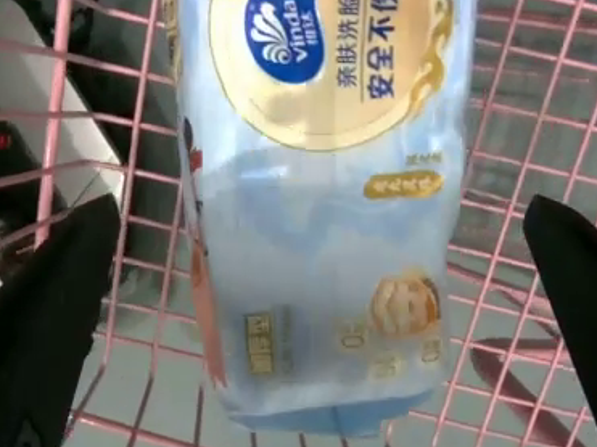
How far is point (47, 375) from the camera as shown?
91 millimetres

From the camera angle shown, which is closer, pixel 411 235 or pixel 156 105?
pixel 411 235

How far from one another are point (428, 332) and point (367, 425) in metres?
0.04

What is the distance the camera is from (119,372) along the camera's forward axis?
88.1 centimetres

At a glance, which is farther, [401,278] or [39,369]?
[401,278]

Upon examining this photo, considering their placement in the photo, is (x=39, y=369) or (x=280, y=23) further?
(x=280, y=23)

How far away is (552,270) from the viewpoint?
12.4cm

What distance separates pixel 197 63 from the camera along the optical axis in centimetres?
13.8

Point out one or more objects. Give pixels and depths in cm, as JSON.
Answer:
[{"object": "pack", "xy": [319, 185], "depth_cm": 14.3}]

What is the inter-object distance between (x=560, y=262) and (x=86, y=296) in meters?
0.10

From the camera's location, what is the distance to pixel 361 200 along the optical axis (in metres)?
0.14

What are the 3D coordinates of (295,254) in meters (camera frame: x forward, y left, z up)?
(0.147, 0.002, -0.009)

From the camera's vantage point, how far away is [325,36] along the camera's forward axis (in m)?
0.13

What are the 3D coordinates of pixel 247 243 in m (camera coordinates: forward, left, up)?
(0.147, 0.015, -0.006)

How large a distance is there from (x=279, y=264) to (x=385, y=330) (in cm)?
3.7

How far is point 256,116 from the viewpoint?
139 mm

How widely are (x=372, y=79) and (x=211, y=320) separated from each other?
0.273ft

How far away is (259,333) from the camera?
15.3 centimetres
